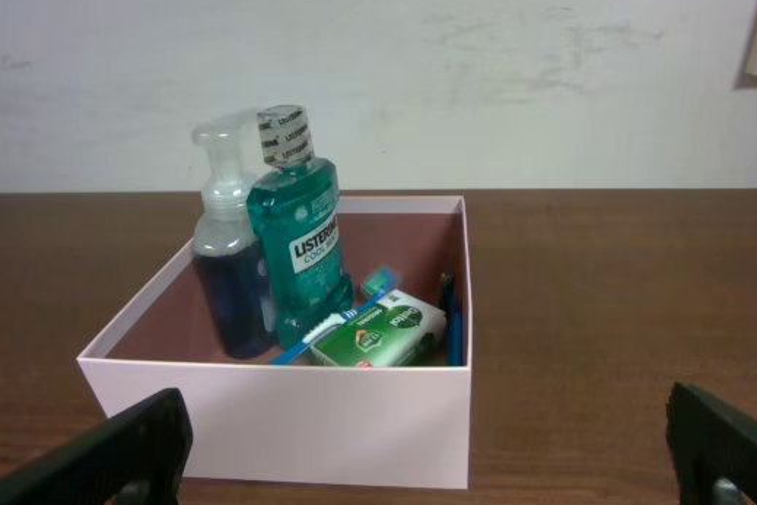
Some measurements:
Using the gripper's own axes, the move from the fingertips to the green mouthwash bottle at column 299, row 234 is 7.8 centimetres left, 5.5 centimetres down and 21.4 centimetres forward.
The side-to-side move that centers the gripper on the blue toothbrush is 6.0 centimetres left.
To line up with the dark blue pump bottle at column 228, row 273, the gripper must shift left.
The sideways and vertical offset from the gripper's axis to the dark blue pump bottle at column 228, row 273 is 12.7 centimetres left and 8.0 centimetres down.
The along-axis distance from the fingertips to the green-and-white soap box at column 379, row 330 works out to 20.8 centimetres.
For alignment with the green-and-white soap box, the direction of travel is left.
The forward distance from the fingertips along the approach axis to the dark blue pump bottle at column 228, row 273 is 20.6 centimetres.
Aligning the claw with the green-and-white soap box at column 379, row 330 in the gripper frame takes 2.7 centimetres left and 12.7 centimetres down.
